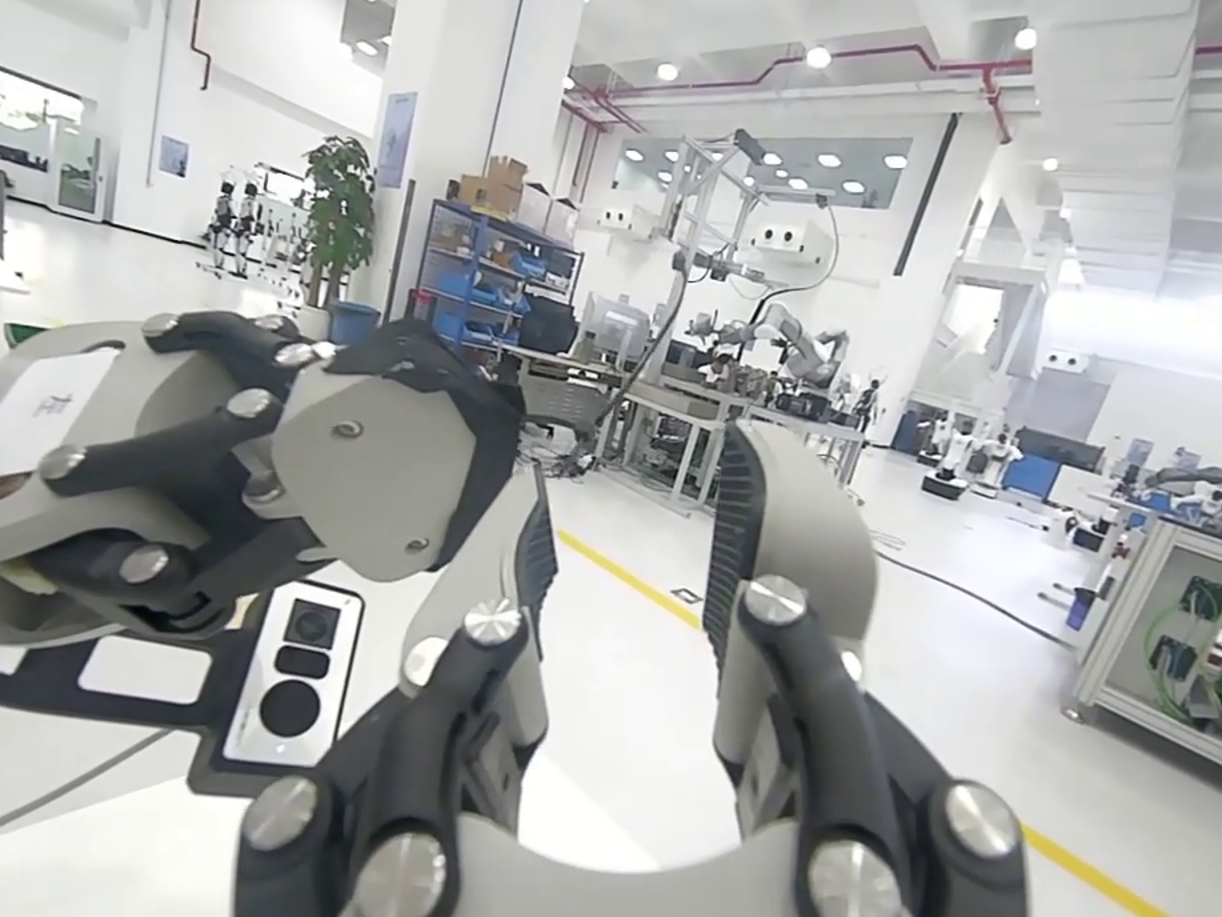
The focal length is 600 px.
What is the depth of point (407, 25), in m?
4.785
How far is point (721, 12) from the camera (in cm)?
576.9
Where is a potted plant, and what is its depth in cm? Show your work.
Pixel: (341, 181)
Endpoints: (339, 136), (339, 297)
Apparent size = 297 - 136 = 161 px
True size: about 134.8 cm
Distance = focal length * true size / apparent size = 600 * 134.8 / 161 = 502.4 cm
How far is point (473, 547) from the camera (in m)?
0.102
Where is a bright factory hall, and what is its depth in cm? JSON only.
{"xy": [897, 249], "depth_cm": 629.8}
